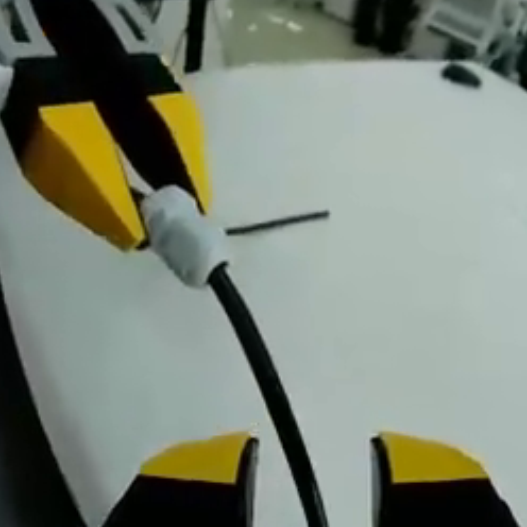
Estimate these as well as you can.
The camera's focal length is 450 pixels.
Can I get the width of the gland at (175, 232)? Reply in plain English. Measured across, the gland at (175, 232) comes to 17 millimetres.
